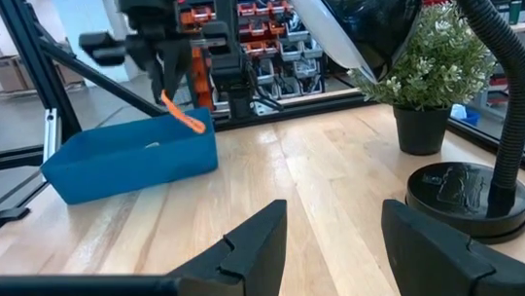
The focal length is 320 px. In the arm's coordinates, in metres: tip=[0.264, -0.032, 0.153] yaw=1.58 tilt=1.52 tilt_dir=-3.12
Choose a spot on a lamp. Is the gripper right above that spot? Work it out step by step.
Lamp: at (358, 14)
Where the gripper would land: below the image
Gap right in the image ≈ 0.034 m
Gap up in the image ≈ 0.146 m
Image right, in the arm's axes = (cos(yaw), sin(yaw)) = (cos(1.58), sin(1.58)) = (-0.009, 1.000)
Image up, in the arm's axes = (-sin(yaw), cos(yaw)) = (-1.000, -0.009)
Move = gap right × image right + gap up × image up = 0.034 × (-0.009, 1.000) + 0.146 × (-1.000, -0.009) = (-0.146, 0.033) m
Goal = tip + move = (0.264, -0.032) + (-0.146, 0.033) = (0.118, 0.001) m
Distance to move = √((-0.146)² + 0.033²) = 0.150 m
Lined up (within 0.02 m)? 0.150 ≥ 0.02, so no
